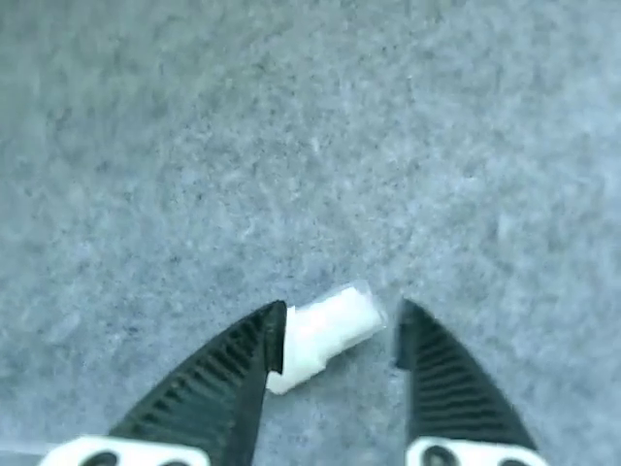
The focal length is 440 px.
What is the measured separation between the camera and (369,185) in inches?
5.93

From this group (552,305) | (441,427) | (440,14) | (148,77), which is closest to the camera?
(441,427)

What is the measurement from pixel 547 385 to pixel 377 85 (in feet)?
0.36

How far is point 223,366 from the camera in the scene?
0.09 m

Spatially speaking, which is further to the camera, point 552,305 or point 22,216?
point 22,216

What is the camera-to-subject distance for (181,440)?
0.07 meters

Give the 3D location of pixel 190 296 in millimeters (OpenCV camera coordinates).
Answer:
(-47, 23, 159)

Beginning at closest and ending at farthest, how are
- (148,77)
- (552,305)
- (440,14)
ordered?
(552,305), (440,14), (148,77)

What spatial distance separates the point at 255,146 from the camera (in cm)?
16.2

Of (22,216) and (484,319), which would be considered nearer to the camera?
(484,319)

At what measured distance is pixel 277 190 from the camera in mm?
157

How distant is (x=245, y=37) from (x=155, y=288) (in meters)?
0.10

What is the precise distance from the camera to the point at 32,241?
176 mm

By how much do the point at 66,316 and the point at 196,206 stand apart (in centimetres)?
6.6

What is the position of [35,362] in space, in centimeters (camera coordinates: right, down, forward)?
(-11.0, 4.9, 16.8)

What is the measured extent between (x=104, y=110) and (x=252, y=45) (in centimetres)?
6.6

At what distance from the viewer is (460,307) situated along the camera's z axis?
139 mm

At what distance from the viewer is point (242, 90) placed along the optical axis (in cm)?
16.6

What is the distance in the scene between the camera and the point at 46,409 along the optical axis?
0.539 feet

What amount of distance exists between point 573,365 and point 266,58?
147mm

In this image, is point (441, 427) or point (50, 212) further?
point (50, 212)

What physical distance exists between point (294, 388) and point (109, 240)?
9.1 centimetres

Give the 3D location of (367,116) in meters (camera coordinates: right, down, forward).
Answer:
(0.016, -0.041, 0.154)
